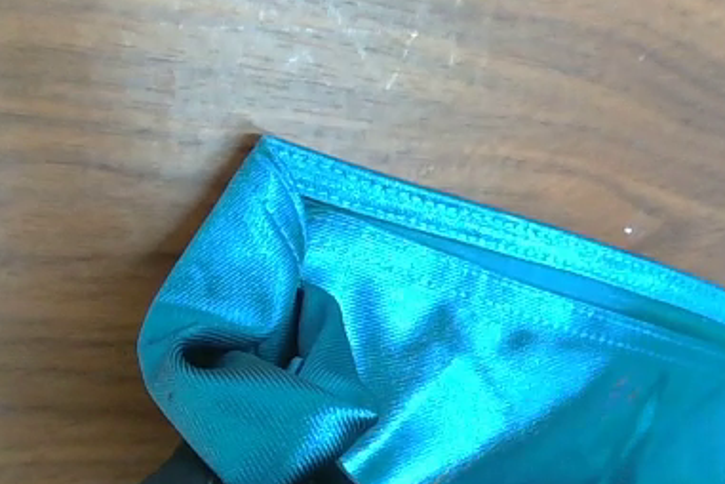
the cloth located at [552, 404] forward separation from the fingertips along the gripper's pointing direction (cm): 1.8
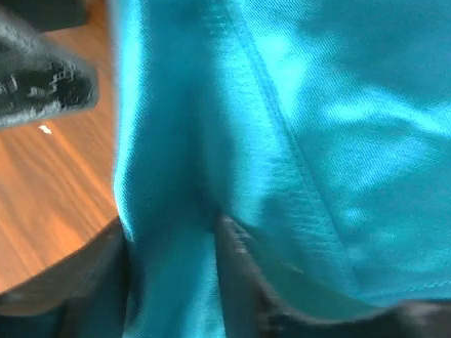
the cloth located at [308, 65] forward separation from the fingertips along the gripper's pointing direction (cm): 1.5
